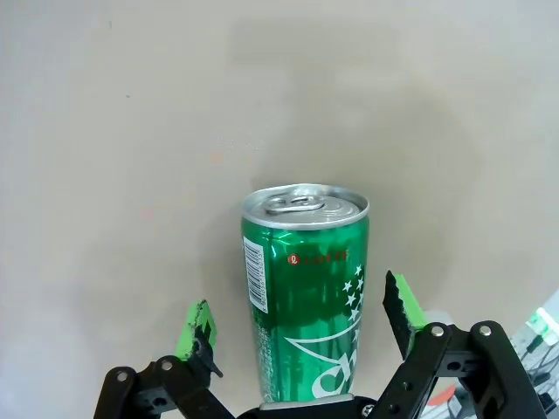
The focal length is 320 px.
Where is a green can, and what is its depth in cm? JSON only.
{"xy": [306, 231], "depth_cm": 10.5}
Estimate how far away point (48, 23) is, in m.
0.112
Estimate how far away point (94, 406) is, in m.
0.203
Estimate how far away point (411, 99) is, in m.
0.136
